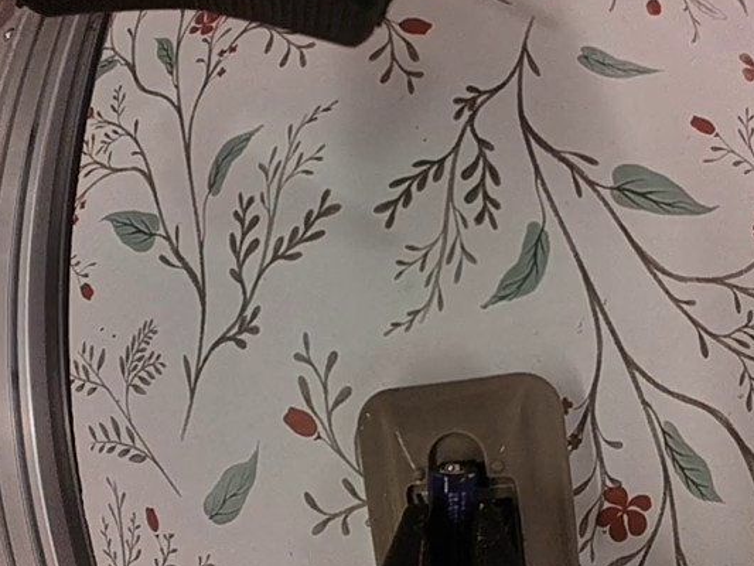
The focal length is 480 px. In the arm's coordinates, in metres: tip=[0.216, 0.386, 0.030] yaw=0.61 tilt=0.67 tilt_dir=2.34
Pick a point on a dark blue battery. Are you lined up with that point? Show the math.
Dark blue battery: pixel (454, 484)
Going straight down, the gripper lands at: (451, 522)
Error right in the picture ≈ 0.001 m
Error up in the picture ≈ 0.010 m
Picture right, in the arm's axes = (cos(yaw), sin(yaw)) = (cos(0.61), sin(0.61)) = (0.820, 0.573)
Picture up, in the arm's axes = (-sin(yaw), cos(yaw)) = (-0.573, 0.820)
Move = error right × picture right + error up × picture up = 0.001 × (0.820, 0.573) + 0.010 × (-0.573, 0.820) = (-0.005, 0.009) m
New position = tip + move = (0.216, 0.386) + (-0.005, 0.009) = (0.211, 0.395) m
Distance to move = √((-0.005)² + 0.009²) = 0.010 m
Lined up (within 0.02 m)? 0.010 < 0.02, so yes
